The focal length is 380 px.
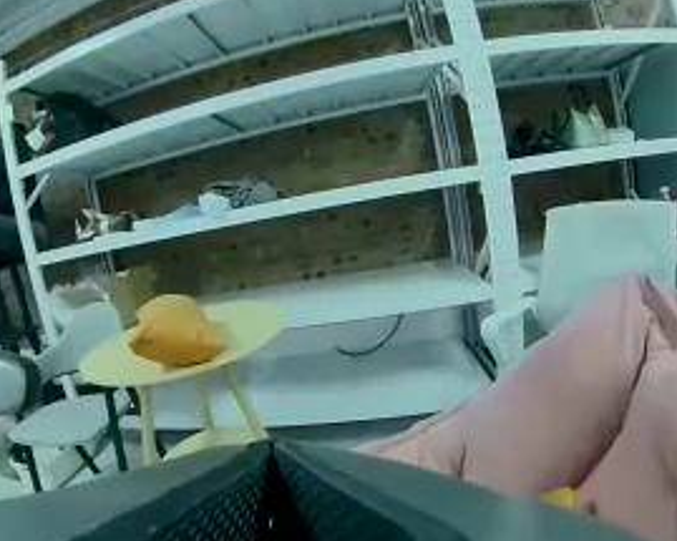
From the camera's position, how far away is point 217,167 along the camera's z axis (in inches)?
77.60

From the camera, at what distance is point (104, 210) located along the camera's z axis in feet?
6.676

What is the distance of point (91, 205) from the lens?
6.551 ft

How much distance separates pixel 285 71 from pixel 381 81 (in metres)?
0.721

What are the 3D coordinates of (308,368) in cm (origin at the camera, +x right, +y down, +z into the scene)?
(-15.2, 51.7, 197.1)

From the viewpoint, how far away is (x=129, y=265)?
2124 millimetres

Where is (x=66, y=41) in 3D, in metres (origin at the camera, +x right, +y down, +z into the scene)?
(-1.699, -1.499, 1.842)

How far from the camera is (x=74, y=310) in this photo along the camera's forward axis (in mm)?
1457

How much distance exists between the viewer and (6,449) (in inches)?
51.07

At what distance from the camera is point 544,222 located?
1.933m

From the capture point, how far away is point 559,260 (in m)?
1.275

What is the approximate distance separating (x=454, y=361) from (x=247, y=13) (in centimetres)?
180.7

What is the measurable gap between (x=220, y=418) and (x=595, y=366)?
1602 mm

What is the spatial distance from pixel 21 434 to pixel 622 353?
160.4 centimetres

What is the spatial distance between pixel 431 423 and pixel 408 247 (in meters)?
1.535

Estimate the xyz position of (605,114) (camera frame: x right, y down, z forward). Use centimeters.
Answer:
(144.5, -81.0, 180.0)

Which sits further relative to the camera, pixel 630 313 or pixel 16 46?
pixel 16 46

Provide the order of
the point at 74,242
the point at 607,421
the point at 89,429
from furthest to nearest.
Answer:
the point at 74,242, the point at 89,429, the point at 607,421

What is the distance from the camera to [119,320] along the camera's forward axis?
134.1cm

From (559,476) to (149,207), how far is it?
2.209 metres

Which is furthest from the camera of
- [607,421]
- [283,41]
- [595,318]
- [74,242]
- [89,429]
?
[74,242]

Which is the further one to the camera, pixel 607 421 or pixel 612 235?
pixel 612 235

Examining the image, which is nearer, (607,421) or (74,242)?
(607,421)
